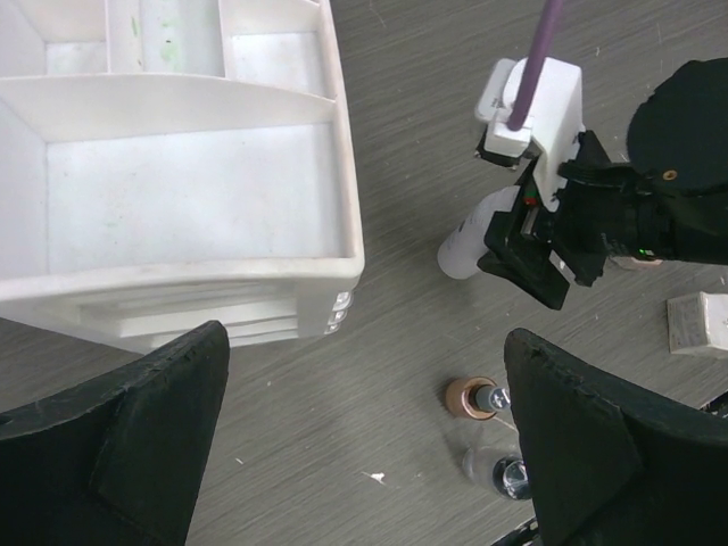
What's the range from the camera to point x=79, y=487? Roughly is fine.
about 73 mm

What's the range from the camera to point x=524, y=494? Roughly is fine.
about 357 mm

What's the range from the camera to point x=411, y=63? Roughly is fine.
about 542 mm

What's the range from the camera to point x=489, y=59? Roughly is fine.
about 556 mm

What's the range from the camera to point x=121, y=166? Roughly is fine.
about 265 mm

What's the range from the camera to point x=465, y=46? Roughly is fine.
about 556 mm

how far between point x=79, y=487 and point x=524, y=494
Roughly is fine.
about 351 mm

